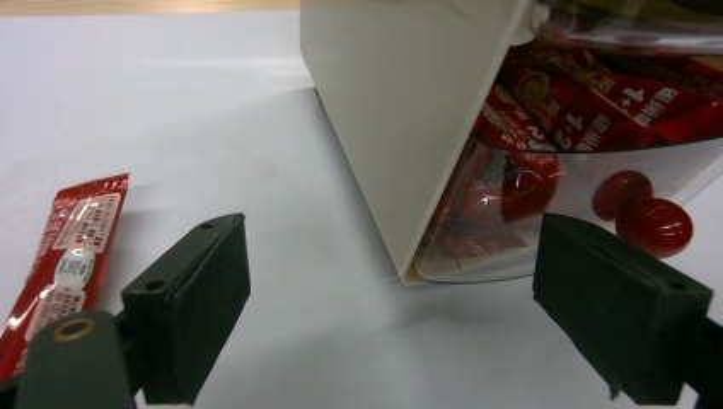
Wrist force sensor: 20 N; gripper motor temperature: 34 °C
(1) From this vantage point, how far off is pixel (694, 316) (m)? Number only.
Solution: 0.062
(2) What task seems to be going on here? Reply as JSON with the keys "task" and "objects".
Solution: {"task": "possibly opening the clear-fronted box or putting the loose red packet away in it", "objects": ["red packet", "off-white box with clear front"]}
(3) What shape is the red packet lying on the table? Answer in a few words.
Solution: Long, narrow and flat
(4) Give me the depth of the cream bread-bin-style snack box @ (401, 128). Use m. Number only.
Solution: 0.107
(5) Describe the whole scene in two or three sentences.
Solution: A gripper with two dark jaws is held over a white surface. On the right is an off-white box with a clear curved front, with red packets visible inside and a shiny red knob on the front. Another red packet lies on the surface at the left.
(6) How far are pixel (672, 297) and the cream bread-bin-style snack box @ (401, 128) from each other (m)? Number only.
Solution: 0.072
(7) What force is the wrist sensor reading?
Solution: The wrist force sensor reads 20 N.
